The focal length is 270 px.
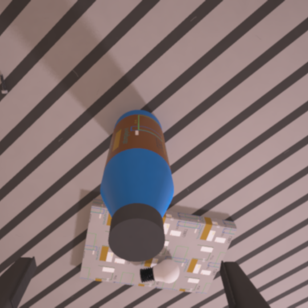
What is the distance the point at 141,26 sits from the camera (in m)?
0.237

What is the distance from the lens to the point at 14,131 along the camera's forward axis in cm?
27.4

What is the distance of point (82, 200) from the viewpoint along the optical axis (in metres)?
0.314

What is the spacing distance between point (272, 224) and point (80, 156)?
0.822ft

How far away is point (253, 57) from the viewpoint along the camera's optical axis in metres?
0.253

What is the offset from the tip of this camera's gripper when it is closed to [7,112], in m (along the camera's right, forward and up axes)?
(-0.132, 0.141, 0.091)

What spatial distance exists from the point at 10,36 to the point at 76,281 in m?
0.311

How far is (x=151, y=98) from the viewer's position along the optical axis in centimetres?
26.5

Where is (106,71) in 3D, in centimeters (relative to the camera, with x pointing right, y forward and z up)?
(-4.4, 25.2, 7.7)

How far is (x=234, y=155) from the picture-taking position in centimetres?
29.7

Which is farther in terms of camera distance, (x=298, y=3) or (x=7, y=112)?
(x=7, y=112)

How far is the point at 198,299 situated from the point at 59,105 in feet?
1.099

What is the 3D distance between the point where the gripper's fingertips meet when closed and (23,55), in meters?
0.211

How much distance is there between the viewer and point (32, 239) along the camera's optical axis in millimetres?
336

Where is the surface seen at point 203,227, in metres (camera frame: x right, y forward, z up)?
(0.059, 0.325, -0.089)

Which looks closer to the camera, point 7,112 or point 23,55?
point 23,55

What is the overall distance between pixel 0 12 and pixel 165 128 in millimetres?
177

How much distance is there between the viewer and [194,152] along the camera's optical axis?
29.4 centimetres

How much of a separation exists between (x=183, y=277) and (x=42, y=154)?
24.0 cm

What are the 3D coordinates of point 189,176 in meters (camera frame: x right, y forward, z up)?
(0.040, 0.307, -0.026)

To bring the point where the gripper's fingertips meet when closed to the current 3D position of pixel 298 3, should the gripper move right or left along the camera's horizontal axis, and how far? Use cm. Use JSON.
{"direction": "right", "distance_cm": 13.7}

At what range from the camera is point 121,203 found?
0.504ft

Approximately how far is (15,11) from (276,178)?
1.017 ft
